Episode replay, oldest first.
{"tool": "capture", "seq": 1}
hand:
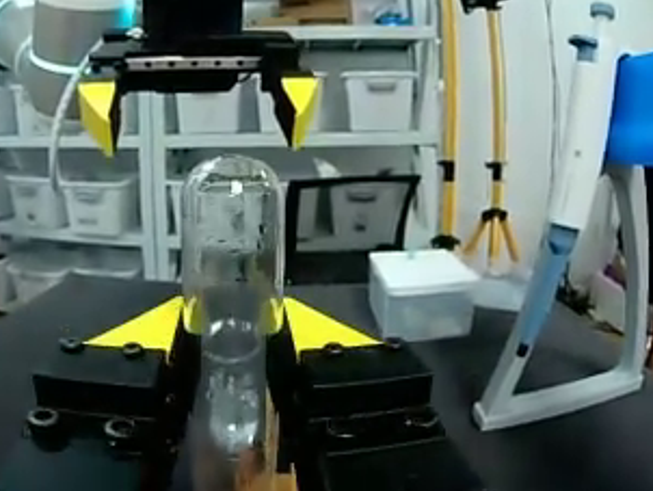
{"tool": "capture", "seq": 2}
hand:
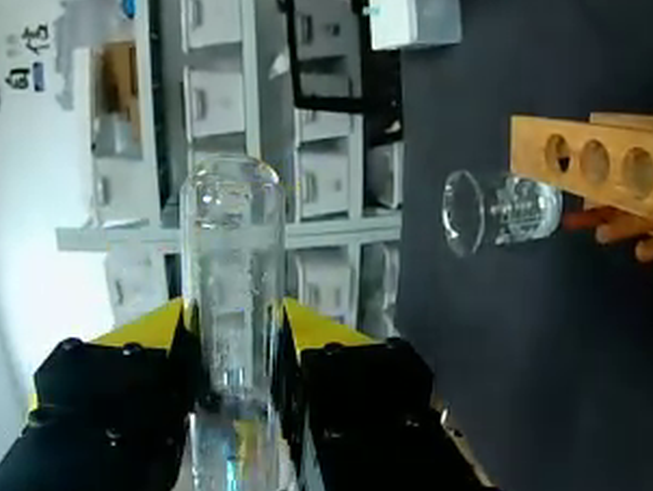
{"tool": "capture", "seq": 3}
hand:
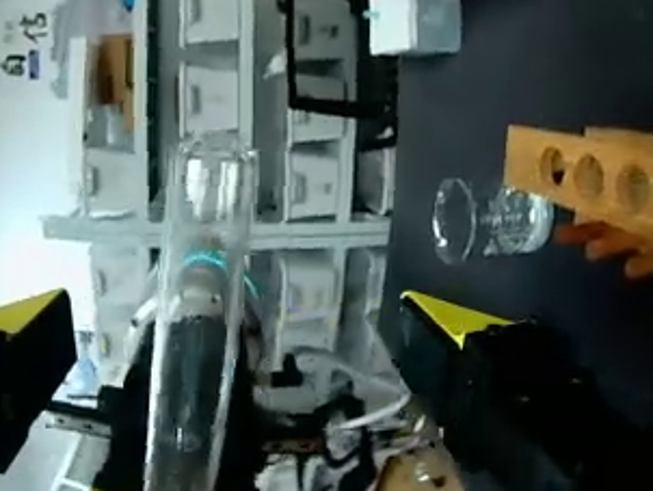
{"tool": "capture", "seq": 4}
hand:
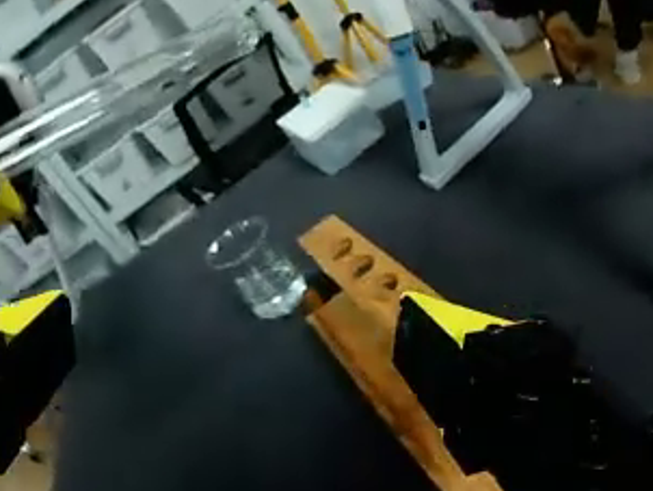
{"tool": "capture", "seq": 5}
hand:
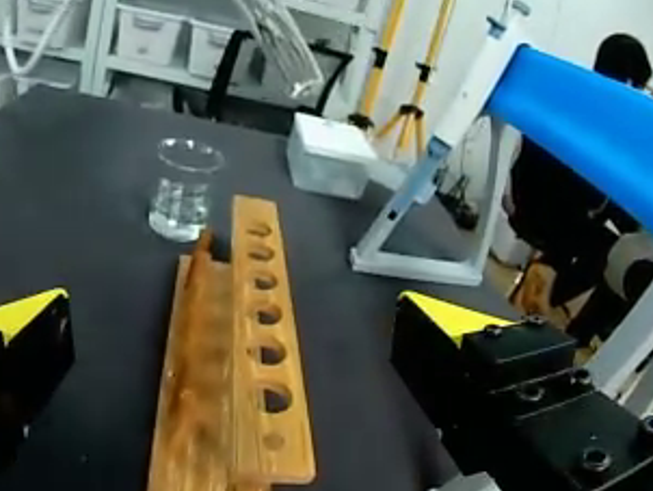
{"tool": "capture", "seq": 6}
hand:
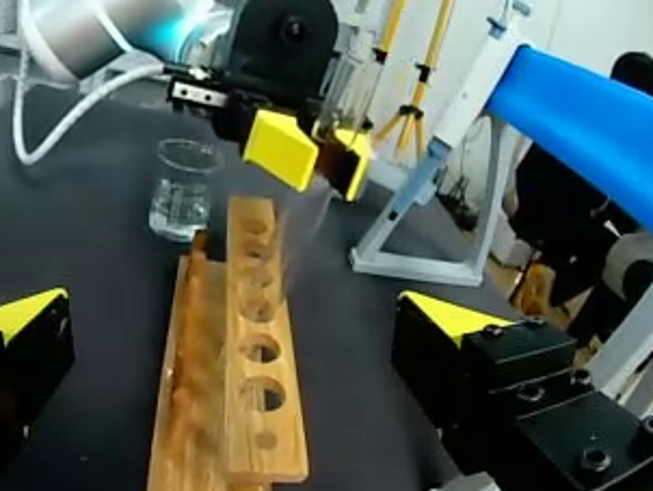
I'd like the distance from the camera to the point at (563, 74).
1.0 feet.
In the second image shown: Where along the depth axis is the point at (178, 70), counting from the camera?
6.4 feet.
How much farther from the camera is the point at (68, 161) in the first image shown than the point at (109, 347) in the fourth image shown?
5.1 feet.
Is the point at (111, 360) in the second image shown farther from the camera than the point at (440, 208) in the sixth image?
No.
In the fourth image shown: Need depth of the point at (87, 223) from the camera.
5.7 feet.
